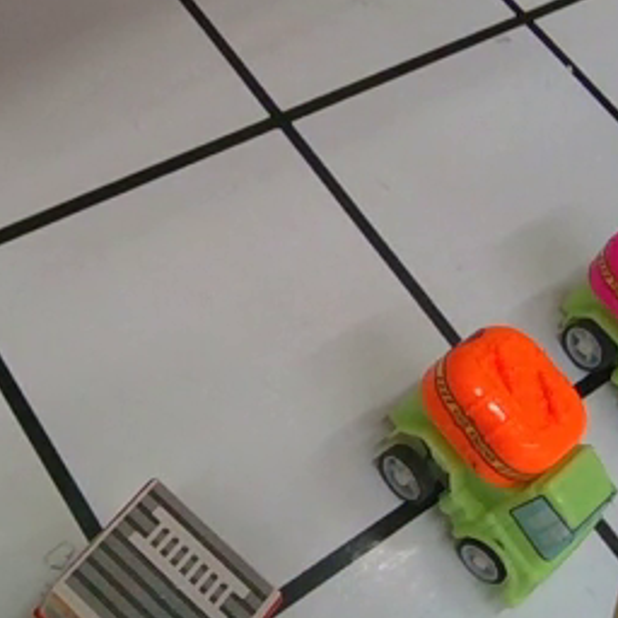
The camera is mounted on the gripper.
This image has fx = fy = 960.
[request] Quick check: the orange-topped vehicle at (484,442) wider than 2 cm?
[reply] yes
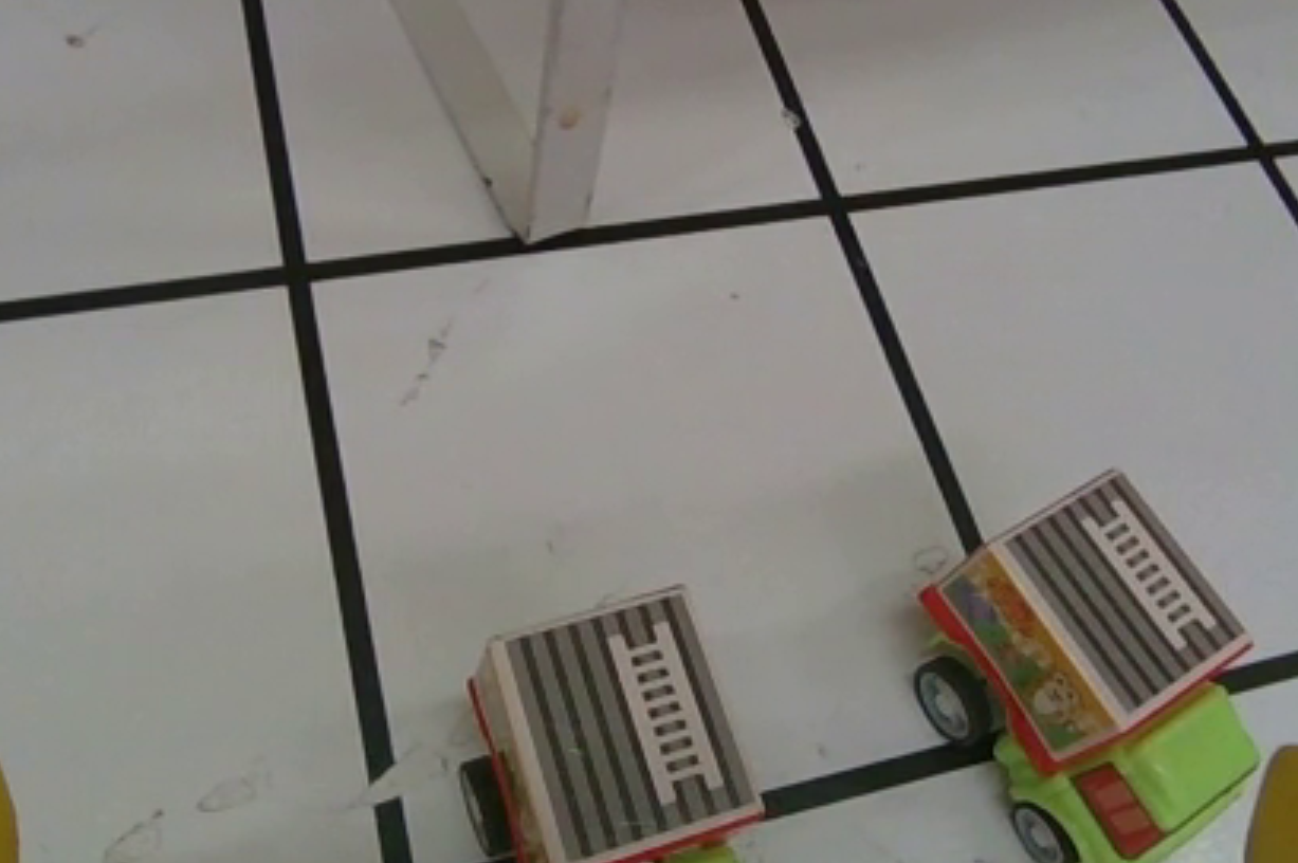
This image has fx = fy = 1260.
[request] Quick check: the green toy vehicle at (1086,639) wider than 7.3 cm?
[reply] no
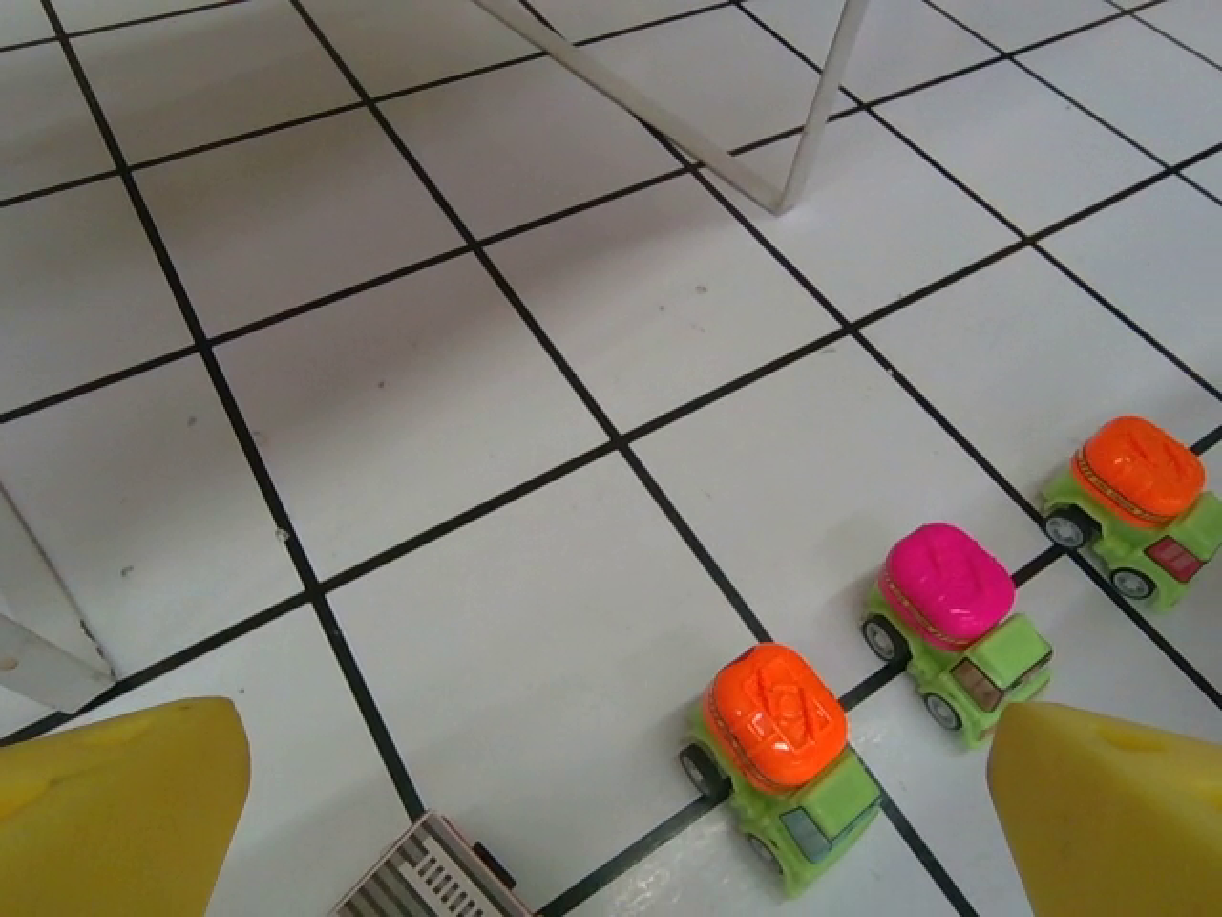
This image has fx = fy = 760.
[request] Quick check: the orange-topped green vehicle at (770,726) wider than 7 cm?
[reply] no
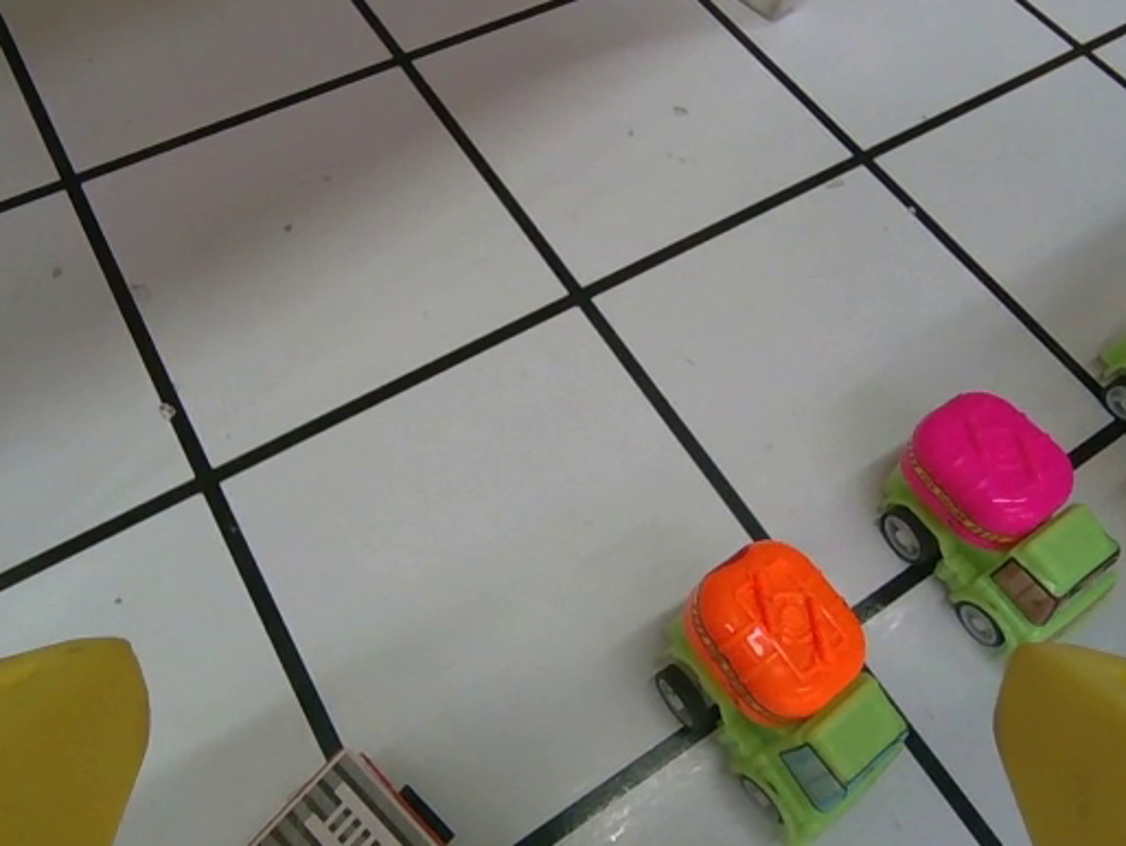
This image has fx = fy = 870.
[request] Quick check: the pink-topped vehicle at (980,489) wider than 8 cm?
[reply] no
